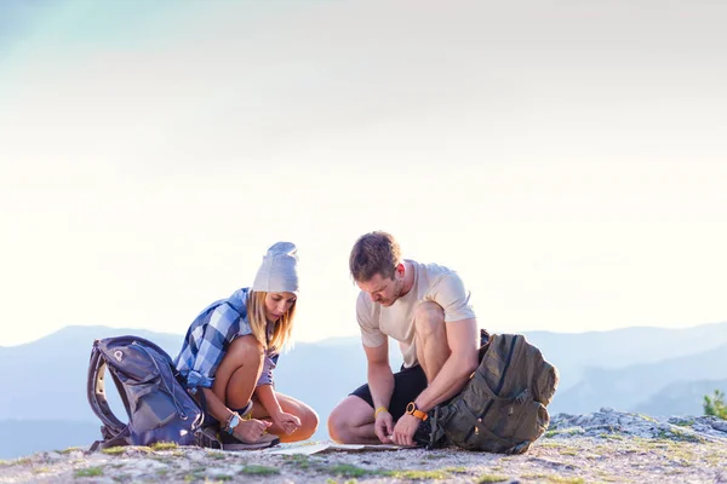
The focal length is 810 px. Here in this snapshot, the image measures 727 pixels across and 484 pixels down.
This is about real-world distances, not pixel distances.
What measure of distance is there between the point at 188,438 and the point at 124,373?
77 centimetres

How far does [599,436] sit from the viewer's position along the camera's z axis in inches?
367

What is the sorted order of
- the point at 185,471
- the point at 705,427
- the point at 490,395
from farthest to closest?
the point at 705,427 > the point at 490,395 > the point at 185,471

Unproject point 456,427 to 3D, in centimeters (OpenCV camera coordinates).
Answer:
(77, 155, 678)

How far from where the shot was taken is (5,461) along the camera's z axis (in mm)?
6016

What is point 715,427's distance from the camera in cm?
1097

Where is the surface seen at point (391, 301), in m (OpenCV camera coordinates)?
(0.23, 0.49, 6.67)

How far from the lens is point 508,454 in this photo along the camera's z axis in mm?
6879

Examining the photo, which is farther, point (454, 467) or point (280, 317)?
point (280, 317)

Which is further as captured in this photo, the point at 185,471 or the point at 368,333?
the point at 368,333

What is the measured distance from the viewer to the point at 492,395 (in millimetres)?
6652

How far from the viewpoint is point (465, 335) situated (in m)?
6.64

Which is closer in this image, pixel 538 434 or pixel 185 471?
pixel 185 471

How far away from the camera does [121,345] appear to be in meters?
6.86

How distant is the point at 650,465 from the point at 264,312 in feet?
12.0

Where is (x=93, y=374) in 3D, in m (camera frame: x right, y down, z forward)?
(-2.30, 1.13, 6.93)

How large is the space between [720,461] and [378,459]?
11.6 feet

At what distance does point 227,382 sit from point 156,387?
700 mm

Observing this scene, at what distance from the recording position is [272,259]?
6.98m

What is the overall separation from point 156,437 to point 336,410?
5.80ft

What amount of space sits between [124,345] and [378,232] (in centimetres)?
236

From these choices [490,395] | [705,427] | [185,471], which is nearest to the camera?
[185,471]

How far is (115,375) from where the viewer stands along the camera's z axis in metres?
6.75
